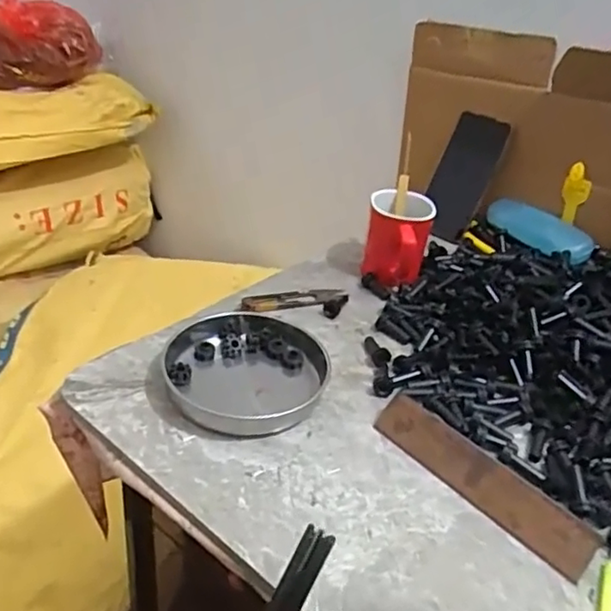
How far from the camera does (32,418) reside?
991 mm

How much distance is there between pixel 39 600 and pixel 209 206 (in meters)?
0.87

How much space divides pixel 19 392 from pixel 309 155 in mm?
708

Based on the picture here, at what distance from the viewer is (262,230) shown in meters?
1.45

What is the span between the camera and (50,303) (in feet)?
3.76

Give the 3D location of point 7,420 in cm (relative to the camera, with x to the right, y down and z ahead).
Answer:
(-48.6, 18.8, 102.0)

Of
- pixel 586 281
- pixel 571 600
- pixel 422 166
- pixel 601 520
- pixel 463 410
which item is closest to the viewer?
pixel 571 600

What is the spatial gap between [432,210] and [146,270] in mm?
653

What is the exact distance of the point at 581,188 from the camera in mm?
800

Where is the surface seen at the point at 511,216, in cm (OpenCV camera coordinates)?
(28.4, -12.3, 84.6)

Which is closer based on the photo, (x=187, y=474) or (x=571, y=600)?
(x=571, y=600)

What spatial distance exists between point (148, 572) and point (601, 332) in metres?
0.54

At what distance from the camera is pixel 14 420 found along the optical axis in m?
1.01

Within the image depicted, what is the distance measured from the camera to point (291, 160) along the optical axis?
1287 millimetres

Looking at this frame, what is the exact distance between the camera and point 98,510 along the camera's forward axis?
2.108 feet

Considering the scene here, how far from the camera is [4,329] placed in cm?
116.3

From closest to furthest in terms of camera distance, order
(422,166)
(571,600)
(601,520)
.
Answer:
(571,600) < (601,520) < (422,166)

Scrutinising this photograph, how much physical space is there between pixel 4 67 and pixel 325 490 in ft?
3.49

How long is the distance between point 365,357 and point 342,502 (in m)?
0.18

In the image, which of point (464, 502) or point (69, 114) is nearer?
point (464, 502)

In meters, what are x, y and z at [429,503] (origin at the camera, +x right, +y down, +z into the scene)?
(0.093, 0.148, 0.464)

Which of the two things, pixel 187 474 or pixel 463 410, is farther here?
pixel 463 410

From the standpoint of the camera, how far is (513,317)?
635mm
